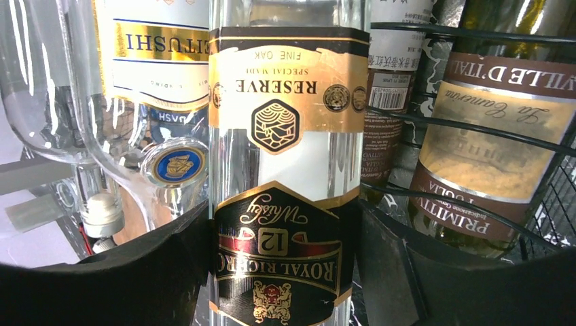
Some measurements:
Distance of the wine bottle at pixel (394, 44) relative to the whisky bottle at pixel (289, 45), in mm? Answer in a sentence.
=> The segment joining the whisky bottle at pixel (289, 45) and the wine bottle at pixel (394, 44) has a length of 101 millimeters.
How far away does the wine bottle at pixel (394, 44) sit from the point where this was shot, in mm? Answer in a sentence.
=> In camera coordinates, the wine bottle at pixel (394, 44) has a depth of 176 millimeters.
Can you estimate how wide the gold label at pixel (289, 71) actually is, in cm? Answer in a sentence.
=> Measured across, the gold label at pixel (289, 71) comes to 5.9 centimeters.
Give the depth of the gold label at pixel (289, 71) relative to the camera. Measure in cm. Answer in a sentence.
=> The distance between the lens and the gold label at pixel (289, 71) is 10.6 centimeters.
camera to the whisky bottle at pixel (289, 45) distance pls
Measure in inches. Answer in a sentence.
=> The whisky bottle at pixel (289, 45) has a depth from the camera of 4.1 inches.
